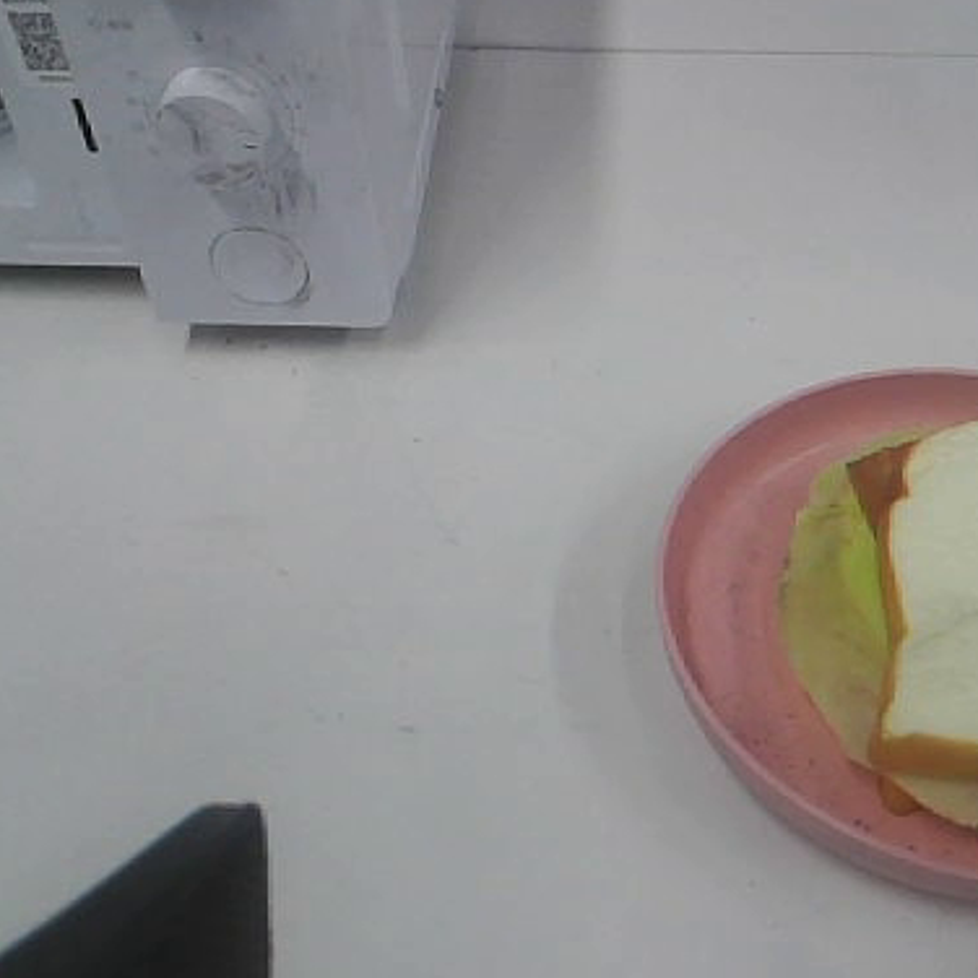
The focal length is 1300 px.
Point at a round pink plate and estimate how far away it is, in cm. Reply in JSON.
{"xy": [742, 492], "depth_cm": 46.7}
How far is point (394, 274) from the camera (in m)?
0.516
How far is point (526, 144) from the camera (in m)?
0.639
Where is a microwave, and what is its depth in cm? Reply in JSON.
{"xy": [217, 139], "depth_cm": 43.7}
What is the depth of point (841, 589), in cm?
41.5
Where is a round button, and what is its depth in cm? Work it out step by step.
Location: (258, 264)
Endpoints: (214, 266), (308, 266)
Size in the image = 308 - 214 = 94 px
Physical size ≈ 3.5 cm
Distance = focal length * physical size / size in the image = 1300 * 3.5 / 94 = 48.4 cm
